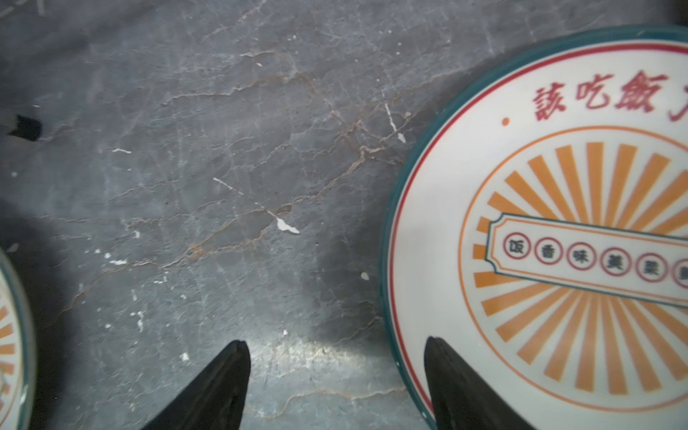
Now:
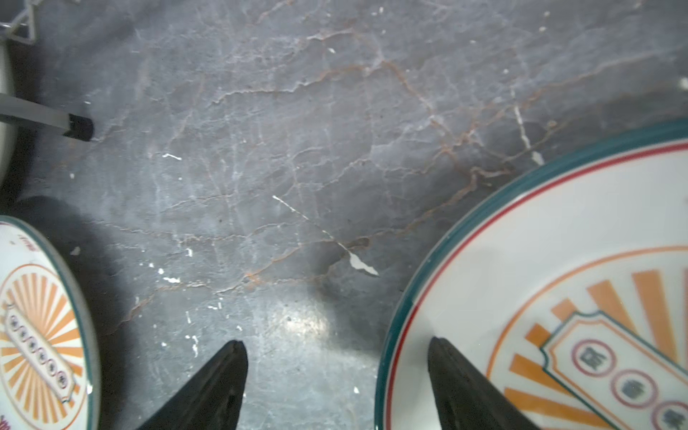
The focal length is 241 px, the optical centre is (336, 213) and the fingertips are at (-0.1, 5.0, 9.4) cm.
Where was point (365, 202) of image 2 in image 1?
[287, 177]
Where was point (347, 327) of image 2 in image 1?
[276, 279]
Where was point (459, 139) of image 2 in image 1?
[351, 127]
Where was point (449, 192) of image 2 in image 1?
[346, 165]
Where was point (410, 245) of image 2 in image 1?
[322, 207]
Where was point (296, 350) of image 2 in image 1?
[234, 307]
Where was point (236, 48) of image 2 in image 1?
[183, 61]
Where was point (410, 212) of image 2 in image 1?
[320, 182]
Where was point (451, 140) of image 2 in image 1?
[346, 128]
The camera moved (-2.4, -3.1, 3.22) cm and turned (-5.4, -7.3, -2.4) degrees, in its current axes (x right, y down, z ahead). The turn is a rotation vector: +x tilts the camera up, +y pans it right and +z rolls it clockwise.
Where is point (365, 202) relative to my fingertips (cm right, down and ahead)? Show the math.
Match in image 1: (287, 177)
Lens distortion: small
Without the rotation = (287, 177) rotated by (5.4, 7.3, 2.4) degrees = (320, 153)
Shift in y = 153 - 202 = -49 px
Pixels from centre = 153 - 213 = -60 px
Depth = (focal length * move down - pixels from centre * move ahead) / shift = (241 * (-3.1) - (-60) * 3.22) / (-49) = (-747.1 - (-193.2)) / (-49) = -553.9 / (-49) = 11.3 cm
Right of the camera = (x - centre x) * depth / focal length = (365 - 336) * 11.3 / 241 = 1.4 cm
Down from the camera = (y - centre y) * depth / focal length = (202 - 213) * 11.3 / 241 = -0.5 cm
From the fingertips = (right, down, depth) - fingertips = (1.4, -0.5, 11.3) - (-0.1, 5.0, 9.4) = (1.5, -5.5, 1.9) cm
Between the fingers? no
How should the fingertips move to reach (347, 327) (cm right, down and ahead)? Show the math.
Match in image 1: (276, 279)
Lens distortion: small
Without the rotation = (276, 279) rotated by (5.4, 7.3, 2.4) degrees = (307, 252)
Shift in y = 252 - 327 = -75 px
Pixels from centre = 252 - 213 = 39 px
Depth = (focal length * move down - pixels from centre * move ahead) / shift = (241 * (-3.1) - 39 * 3.22) / (-75) = (-747.1 - 125.58) / (-75) = -872.68 / (-75) = 11.6 cm
Right of the camera ≈ 0.5 cm
Down from the camera ≈ 5.1 cm
From the fingertips = (right, down, depth) - fingertips = (0.5, 5.1, 11.6) - (-0.1, 5.0, 9.4) = (0.6, 0.1, 2.2) cm
Between the fingers? no
